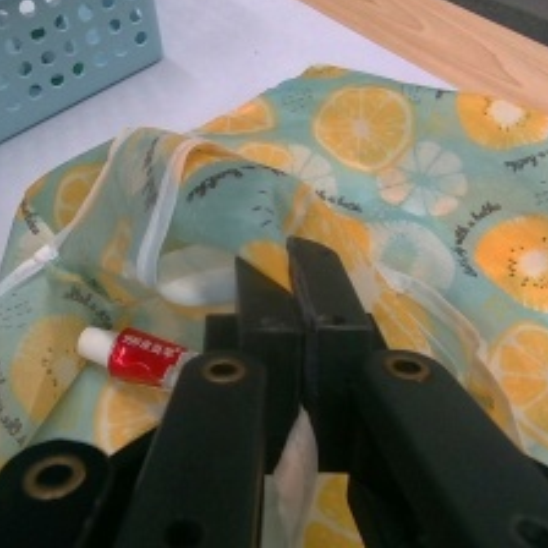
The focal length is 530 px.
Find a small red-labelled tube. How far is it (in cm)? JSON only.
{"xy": [143, 358], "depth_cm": 20.5}
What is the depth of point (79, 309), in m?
0.218
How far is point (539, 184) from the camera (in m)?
0.239
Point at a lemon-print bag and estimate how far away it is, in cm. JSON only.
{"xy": [546, 260], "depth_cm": 23.0}
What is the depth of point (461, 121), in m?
0.261
